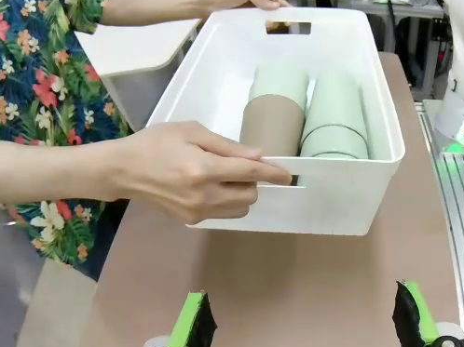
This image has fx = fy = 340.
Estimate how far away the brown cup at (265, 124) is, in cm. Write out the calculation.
True size ≈ 7.7 cm
Endpoints: (243, 121), (302, 130)
Apparent size = √((302 − 243)² + (130 − 121)²) = 60 px
Distance from the camera = focal length × true size ÷ apparent size = 340 × 7.7 ÷ 60 = 43.6 cm
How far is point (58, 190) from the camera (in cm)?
27.6
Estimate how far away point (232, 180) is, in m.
0.280
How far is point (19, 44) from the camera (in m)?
0.421
